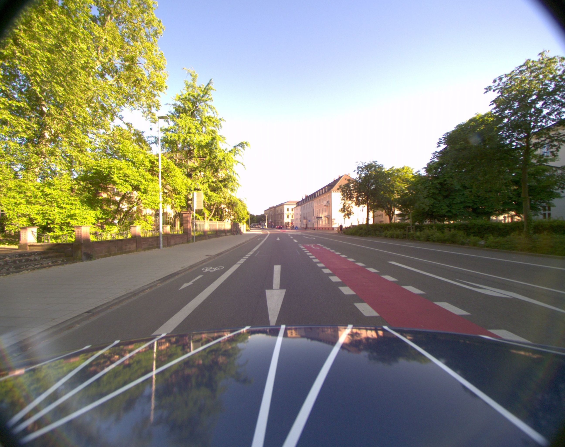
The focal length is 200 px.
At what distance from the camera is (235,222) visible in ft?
112

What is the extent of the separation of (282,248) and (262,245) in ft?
10.7

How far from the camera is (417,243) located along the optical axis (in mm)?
17199

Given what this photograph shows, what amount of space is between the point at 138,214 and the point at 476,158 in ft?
79.6

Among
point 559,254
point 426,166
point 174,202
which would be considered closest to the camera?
point 559,254

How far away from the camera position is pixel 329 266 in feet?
25.9

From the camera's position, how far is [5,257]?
7.27m

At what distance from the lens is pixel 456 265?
7.66 metres

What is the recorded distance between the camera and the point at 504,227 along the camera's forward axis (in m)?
16.1

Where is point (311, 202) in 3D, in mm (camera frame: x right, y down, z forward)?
(11000, -9161, 78491)

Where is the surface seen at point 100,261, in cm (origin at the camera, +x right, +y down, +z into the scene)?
(-827, 160, 897)

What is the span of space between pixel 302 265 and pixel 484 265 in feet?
23.2

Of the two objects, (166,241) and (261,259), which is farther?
(166,241)

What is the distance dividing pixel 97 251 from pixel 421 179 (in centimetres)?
3078

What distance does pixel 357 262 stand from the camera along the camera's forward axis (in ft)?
28.2

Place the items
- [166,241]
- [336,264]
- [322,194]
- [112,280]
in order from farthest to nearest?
[322,194] > [166,241] > [336,264] > [112,280]

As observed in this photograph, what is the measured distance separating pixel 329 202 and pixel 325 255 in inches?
2005

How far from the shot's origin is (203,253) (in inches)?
465

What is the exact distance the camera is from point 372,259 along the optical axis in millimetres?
9100

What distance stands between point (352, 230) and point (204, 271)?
2718 cm

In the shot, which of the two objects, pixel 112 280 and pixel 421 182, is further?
pixel 421 182

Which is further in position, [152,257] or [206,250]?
[206,250]

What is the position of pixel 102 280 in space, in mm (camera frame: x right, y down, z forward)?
(-5489, 1655, 6009)
